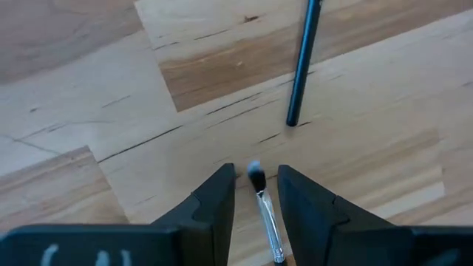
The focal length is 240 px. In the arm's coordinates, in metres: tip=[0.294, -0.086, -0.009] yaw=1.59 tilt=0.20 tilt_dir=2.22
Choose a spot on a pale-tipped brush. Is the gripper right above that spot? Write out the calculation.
Pale-tipped brush: pixel (264, 217)
Spot straight below the gripper: (260, 177)
Error right in the image ≈ 0.001 m
Error up in the image ≈ -0.018 m
Image right, in the arm's axes = (cos(yaw), sin(yaw)) = (cos(1.59), sin(1.59)) = (-0.019, 1.000)
Image up, in the arm's axes = (-sin(yaw), cos(yaw)) = (-1.000, -0.019)
Move = error right · image right + error up · image up = 0.001 · (-0.019, 1.000) + (-0.018) · (-1.000, -0.019) = (0.018, 0.001) m
Goal = tip + move = (0.294, -0.086) + (0.018, 0.001) = (0.312, -0.085) m
Distance to move = √(0.018² + 0.001²) = 0.018 m
Lined up (within 0.02 m)? 0.018 < 0.02, so yes
